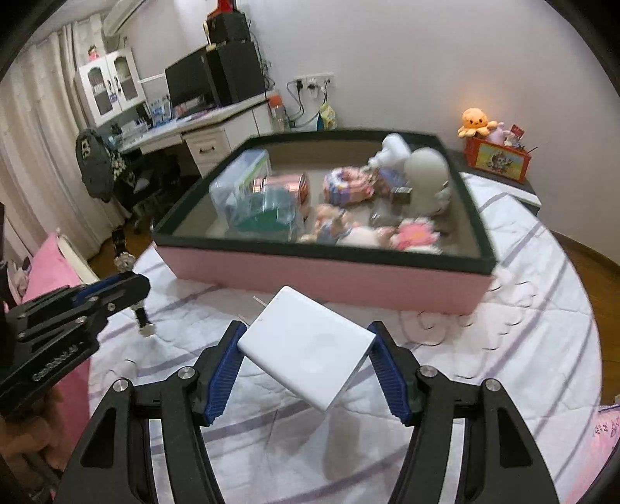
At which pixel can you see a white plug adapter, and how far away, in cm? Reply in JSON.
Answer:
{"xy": [310, 345], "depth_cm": 9.2}

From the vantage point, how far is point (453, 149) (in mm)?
971

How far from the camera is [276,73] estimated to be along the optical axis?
1.058m

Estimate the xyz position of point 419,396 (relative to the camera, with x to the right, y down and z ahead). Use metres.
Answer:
(0.038, 0.043, 0.065)

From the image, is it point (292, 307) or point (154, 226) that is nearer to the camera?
point (292, 307)

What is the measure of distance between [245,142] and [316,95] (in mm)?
1097

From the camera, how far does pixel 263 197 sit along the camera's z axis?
0.627 feet

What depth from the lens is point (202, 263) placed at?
186mm

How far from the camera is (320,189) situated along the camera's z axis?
0.279 m

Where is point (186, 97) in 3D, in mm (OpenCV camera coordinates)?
(-822, -1165, 1189)

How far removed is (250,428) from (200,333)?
8.7cm

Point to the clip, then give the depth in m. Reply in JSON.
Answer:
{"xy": [126, 264], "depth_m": 0.138}

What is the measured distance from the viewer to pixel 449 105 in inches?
32.27

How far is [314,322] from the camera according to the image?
9.7 centimetres

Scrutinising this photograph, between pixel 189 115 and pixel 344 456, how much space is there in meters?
1.790

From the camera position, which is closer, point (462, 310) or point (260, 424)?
point (260, 424)

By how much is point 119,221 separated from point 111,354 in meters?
2.471

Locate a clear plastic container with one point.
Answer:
(256, 209)

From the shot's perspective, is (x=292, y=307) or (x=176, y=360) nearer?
(x=292, y=307)

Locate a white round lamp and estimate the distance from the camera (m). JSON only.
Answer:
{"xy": [426, 175], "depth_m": 0.185}

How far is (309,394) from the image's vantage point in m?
0.082
